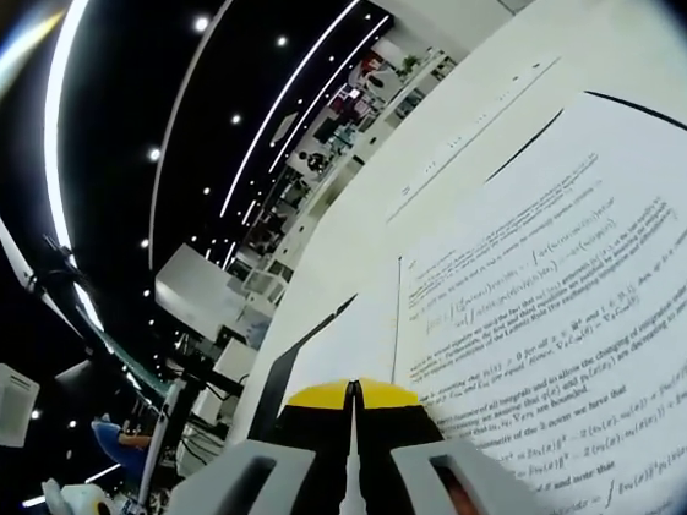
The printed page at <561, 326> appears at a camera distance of 6.6 centimetres.
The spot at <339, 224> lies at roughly 62.0 centimetres from the camera.
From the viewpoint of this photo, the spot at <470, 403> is 8.2 centimetres away.
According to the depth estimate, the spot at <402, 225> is 28.1 centimetres from the camera.
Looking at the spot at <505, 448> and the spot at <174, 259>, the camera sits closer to the spot at <505, 448>.
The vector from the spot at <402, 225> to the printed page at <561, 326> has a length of 22.3 centimetres.
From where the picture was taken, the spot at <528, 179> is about 12.4 centimetres away.
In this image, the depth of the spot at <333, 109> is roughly 439.5 centimetres.
